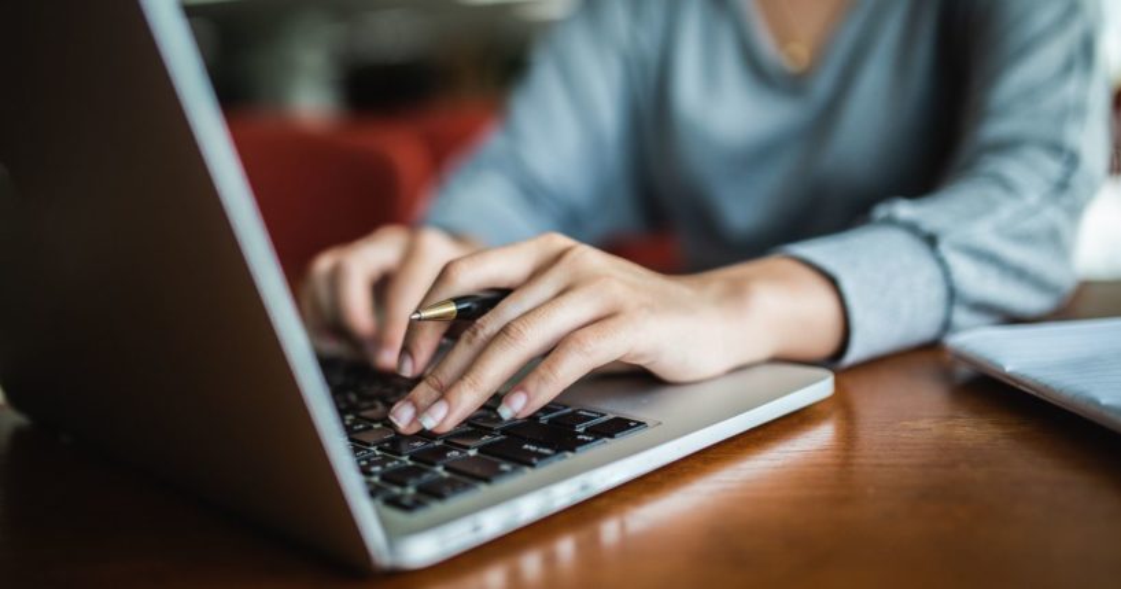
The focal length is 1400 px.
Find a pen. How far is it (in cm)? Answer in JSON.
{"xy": [461, 306], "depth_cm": 67.4}
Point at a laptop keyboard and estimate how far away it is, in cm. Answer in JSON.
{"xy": [460, 446], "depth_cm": 59.7}
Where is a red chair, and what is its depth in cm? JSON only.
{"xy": [327, 181], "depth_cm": 174.4}
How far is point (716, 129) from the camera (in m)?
1.210
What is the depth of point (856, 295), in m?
0.760
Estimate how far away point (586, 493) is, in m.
0.562
